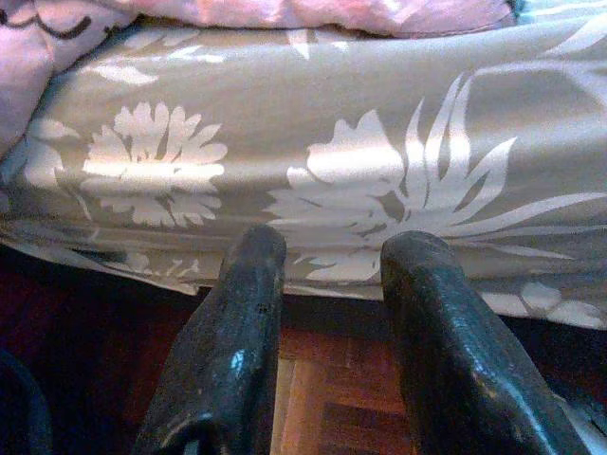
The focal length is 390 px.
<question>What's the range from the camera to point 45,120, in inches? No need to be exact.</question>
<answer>10 inches</answer>
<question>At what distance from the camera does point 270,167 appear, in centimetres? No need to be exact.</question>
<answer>22 centimetres</answer>
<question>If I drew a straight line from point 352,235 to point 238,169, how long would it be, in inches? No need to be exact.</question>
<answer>3 inches</answer>
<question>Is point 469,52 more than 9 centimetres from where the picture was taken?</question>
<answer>yes</answer>
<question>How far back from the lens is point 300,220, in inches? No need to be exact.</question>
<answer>9 inches</answer>
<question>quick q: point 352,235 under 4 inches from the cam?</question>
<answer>no</answer>
